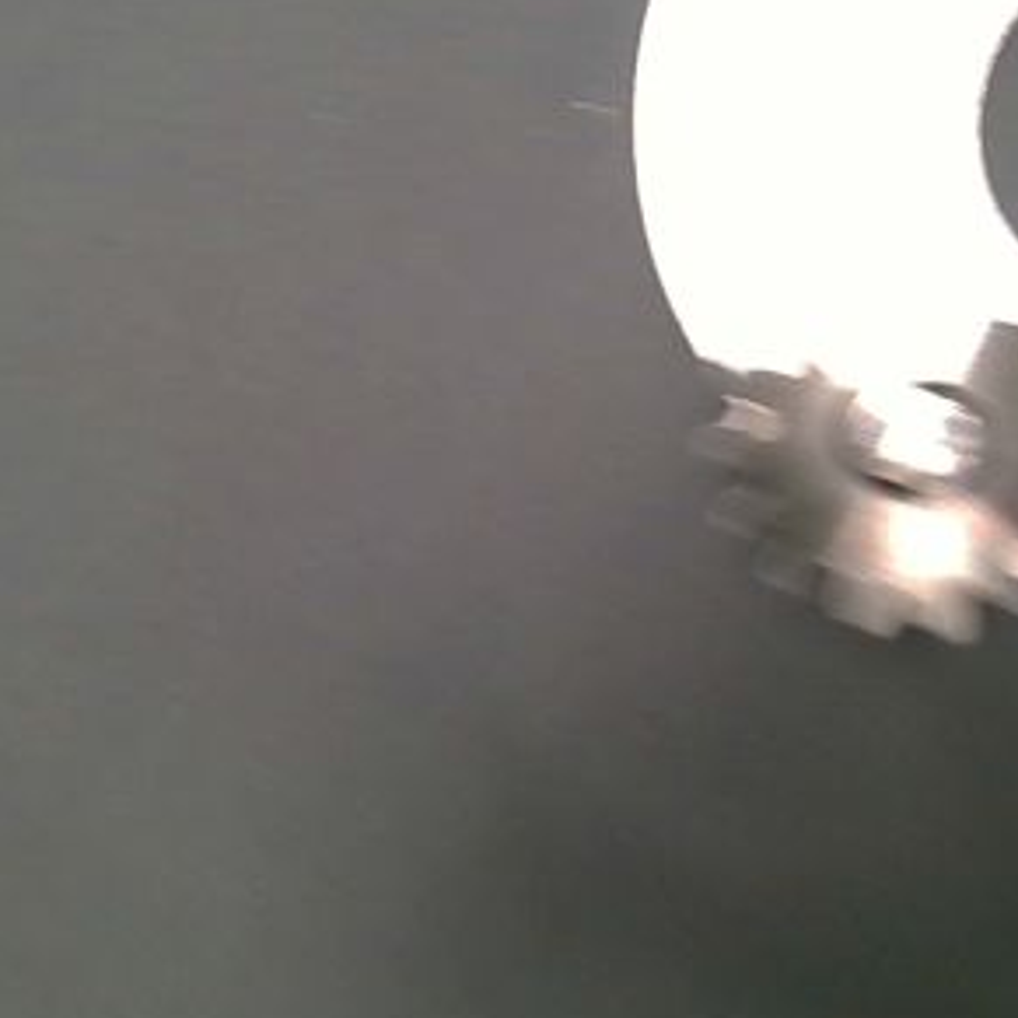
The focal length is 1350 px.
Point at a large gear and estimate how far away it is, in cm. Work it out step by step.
Location: (893, 502)
Opposite edges: (890, 390), (931, 631)
Apparent span = sqrt((931 - 890)^2 + (631 - 390)^2) = 244 px
Actual span ≈ 3.8 cm
Distance = focal length * actual span / apparent span = 1350 * 3.8 / 244 = 21.0 cm
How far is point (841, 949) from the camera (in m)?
0.218
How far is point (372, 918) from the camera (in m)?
0.240
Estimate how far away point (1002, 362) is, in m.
0.195
